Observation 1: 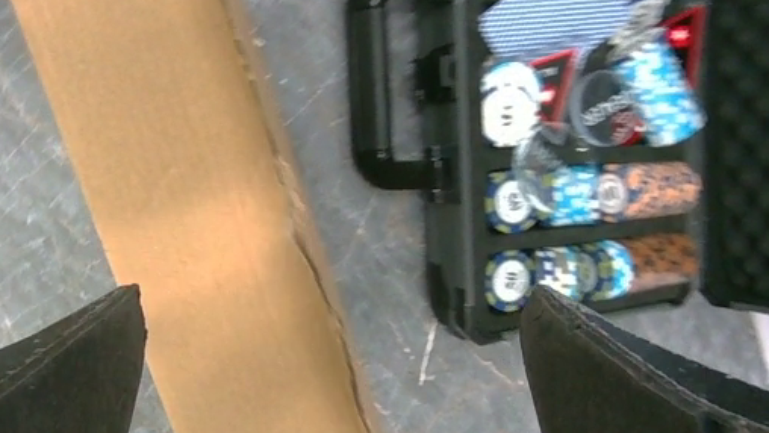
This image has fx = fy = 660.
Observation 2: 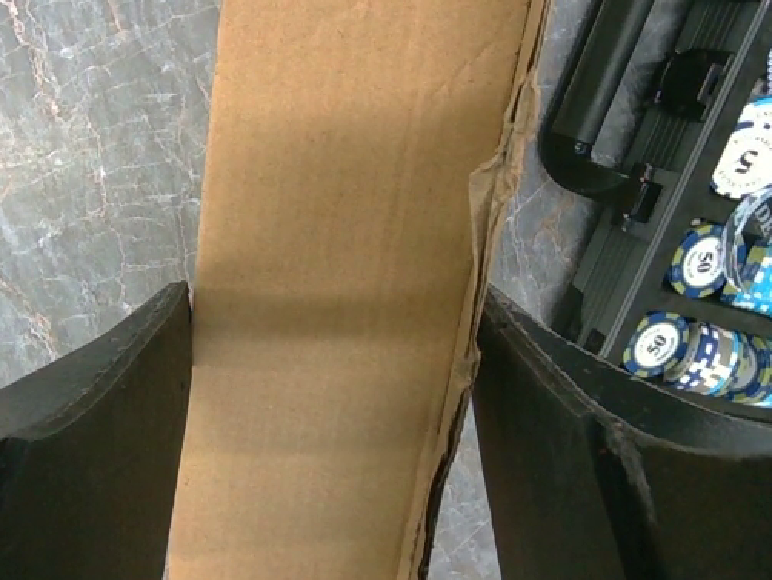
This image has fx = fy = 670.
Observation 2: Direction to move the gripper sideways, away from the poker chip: left.
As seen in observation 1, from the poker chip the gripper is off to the left.
